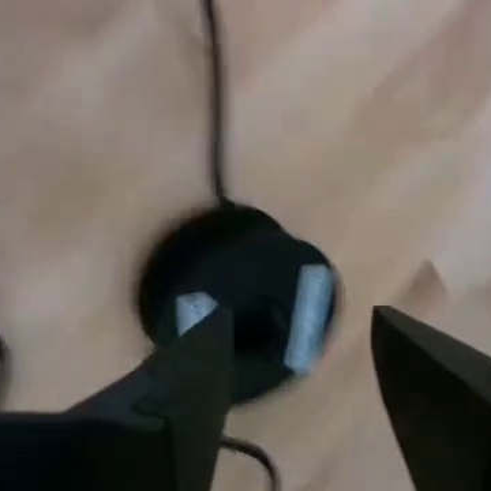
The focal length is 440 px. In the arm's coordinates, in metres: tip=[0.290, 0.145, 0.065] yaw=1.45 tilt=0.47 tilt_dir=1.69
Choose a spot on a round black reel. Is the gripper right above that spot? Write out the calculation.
Round black reel: at (231, 263)
Going straight down, the gripper lands at: (215, 267)
Gap right in the picture ~ 0.007 m
Gap up in the picture ~ 0.001 m
Picture right, in the arm's axes = (cos(yaw), sin(yaw)) = (cos(1.45), sin(1.45)) = (0.121, 0.993)
Picture up, in the arm's axes = (-sin(yaw), cos(yaw)) = (-0.993, 0.121)
Move = gap right * picture right + gap up * picture up = 0.007 * (0.121, 0.993) + 0.001 * (-0.993, 0.121) = (0.000, 0.007) m
Target = tip + move = (0.290, 0.145) + (0.000, 0.007) = (0.290, 0.152) m
Length of the move = sqrt(0.000**2 + 0.007**2) = 0.007 m
Lined up (within 0.02 m)? 0.007 < 0.02, so yes
